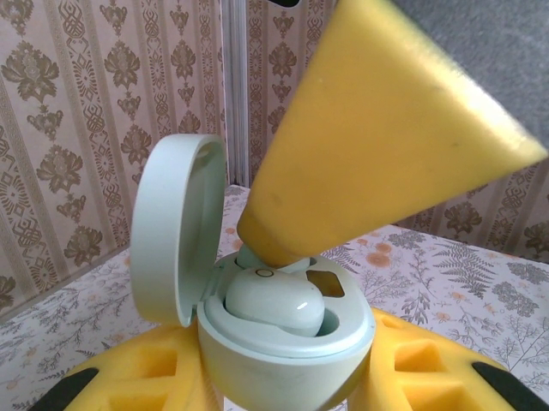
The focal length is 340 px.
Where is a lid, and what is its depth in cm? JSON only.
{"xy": [177, 210], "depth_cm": 5.3}
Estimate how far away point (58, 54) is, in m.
0.455
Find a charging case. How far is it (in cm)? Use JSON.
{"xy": [268, 368], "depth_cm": 5.7}
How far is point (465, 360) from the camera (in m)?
0.062
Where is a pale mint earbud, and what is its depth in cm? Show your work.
Position in the image: (266, 295)
Opposite edges: (229, 285), (323, 312)
Size in pixels = √((323 − 229)² + (312 − 285)²) = 98 px
Real size ≈ 2.0 cm
Distance = focal length × real size / size in pixels = 340 × 2.0 / 98 = 6.9 cm
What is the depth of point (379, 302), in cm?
48.3
